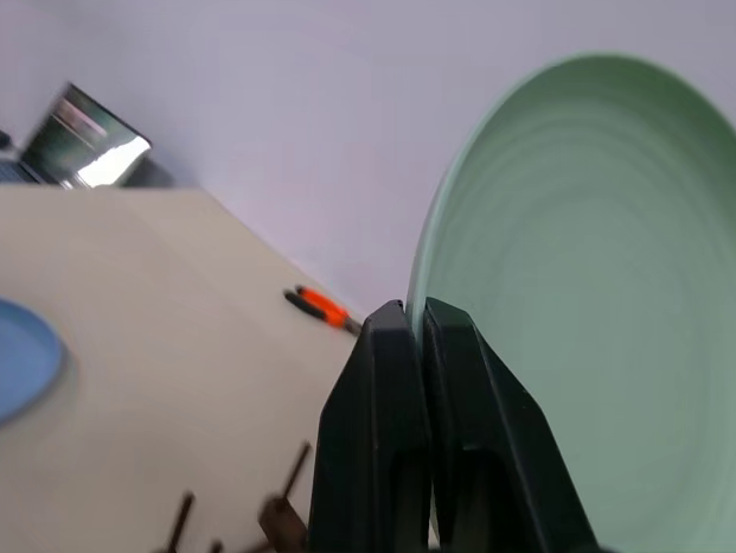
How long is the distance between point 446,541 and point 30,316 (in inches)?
19.50

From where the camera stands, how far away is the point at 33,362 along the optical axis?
0.412 meters

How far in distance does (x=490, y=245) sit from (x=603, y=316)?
0.053 m

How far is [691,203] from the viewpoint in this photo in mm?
169

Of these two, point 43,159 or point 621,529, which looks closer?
point 621,529

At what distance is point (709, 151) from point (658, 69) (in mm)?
40

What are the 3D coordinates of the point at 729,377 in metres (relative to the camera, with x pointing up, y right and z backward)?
(-0.038, 0.135, -0.173)

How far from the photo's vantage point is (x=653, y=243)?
166 millimetres

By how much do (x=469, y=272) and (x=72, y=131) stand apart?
1.072m

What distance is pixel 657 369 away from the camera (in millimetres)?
162

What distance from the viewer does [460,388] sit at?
69 mm

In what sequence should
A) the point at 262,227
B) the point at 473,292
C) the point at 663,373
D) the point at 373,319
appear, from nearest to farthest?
the point at 373,319, the point at 473,292, the point at 663,373, the point at 262,227

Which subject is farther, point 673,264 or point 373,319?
point 673,264

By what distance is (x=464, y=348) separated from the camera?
0.245 ft

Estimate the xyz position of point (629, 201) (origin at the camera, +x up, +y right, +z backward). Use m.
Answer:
(0.026, 0.090, -0.160)

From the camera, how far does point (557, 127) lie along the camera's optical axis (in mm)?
138

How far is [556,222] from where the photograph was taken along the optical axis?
0.146 meters

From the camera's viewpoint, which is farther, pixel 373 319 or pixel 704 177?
pixel 704 177

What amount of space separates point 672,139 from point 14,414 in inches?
18.73

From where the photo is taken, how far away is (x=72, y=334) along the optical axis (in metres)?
0.471

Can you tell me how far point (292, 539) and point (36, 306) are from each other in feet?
1.167

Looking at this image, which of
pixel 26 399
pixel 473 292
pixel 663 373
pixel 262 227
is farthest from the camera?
pixel 262 227

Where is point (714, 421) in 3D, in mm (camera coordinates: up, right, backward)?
(-53, 126, -169)
